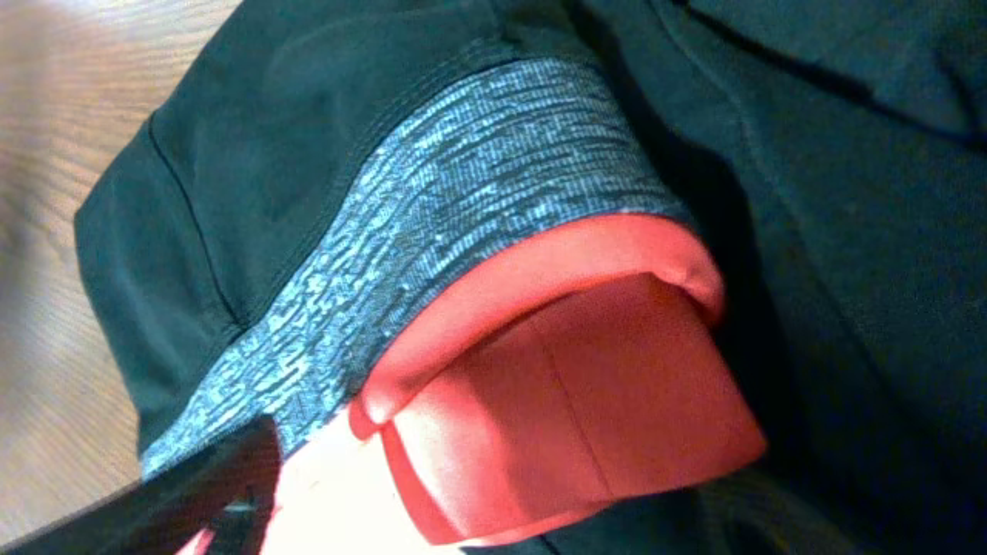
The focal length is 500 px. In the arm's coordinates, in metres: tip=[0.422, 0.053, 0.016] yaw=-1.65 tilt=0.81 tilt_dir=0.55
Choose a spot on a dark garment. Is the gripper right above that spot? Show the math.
Dark garment: at (810, 137)
Where the gripper would land: (487, 459)
Offset right in the image ≈ 0.058 m
Offset up in the image ≈ 0.062 m
Image right, in the arm's axes = (cos(yaw), sin(yaw)) = (cos(-1.65), sin(-1.65)) = (-0.079, -0.997)
Image up, in the arm's axes = (-sin(yaw), cos(yaw)) = (0.997, -0.079)
Move = offset right * image right + offset up * image up = 0.058 * (-0.079, -0.997) + 0.062 * (0.997, -0.079) = (0.057, -0.063) m
Goal = tip + move = (0.422, 0.053) + (0.057, -0.063) = (0.479, -0.010) m
Length of the move = sqrt(0.057^2 + (-0.063)^2) = 0.085 m
Lined up (within 0.02 m)? 0.085 >= 0.02, so no
